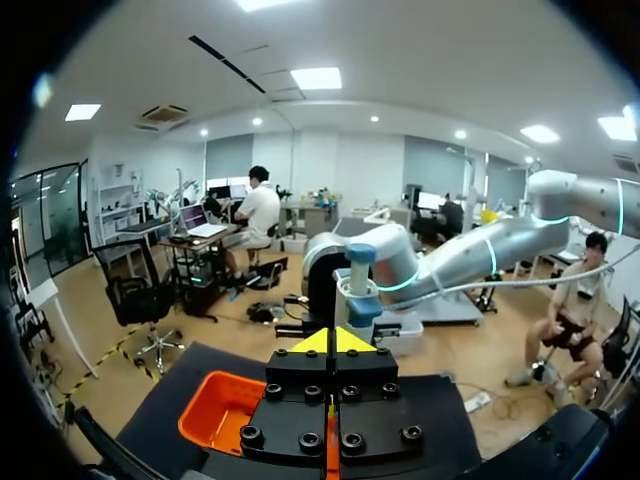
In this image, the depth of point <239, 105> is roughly 111.0 inches.
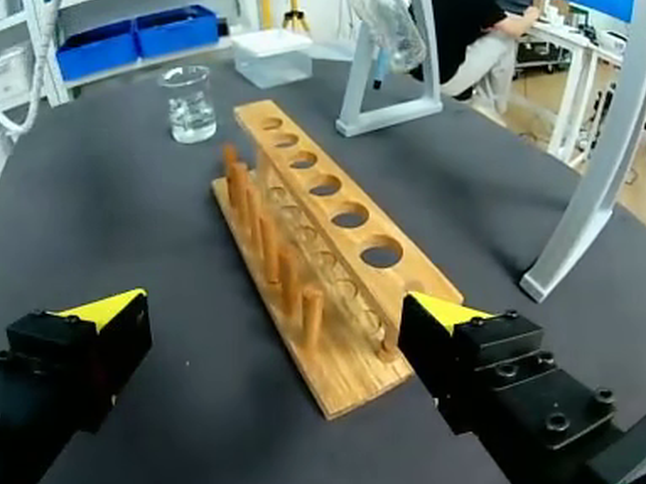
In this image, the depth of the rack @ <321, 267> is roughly 10.2 inches.
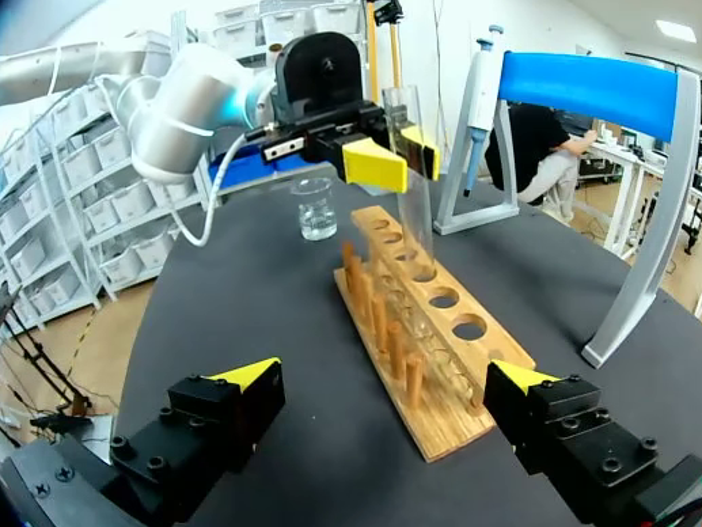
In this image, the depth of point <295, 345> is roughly 11.0 inches.
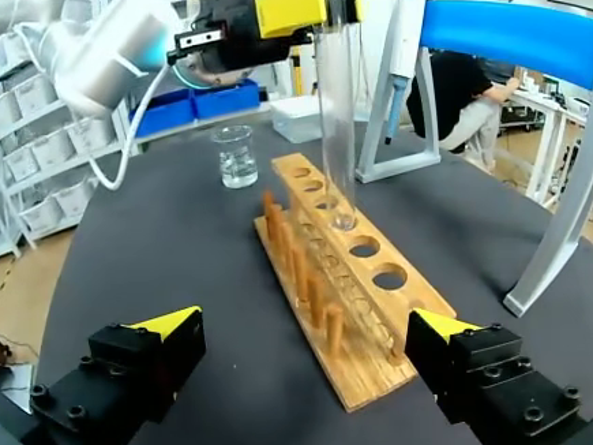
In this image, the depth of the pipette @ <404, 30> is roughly 10.3 inches.
